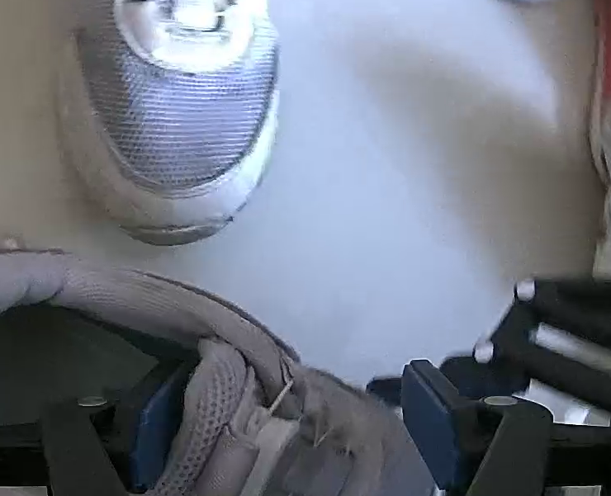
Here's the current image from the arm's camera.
please estimate depth for point (111, 301)
I need it in m. Roughly 0.160m.
Identify whichever of point (294, 14) and point (523, 70) lies farther from the camera. Point (523, 70).
which is deeper point (362, 34) or point (85, 45) Point (362, 34).
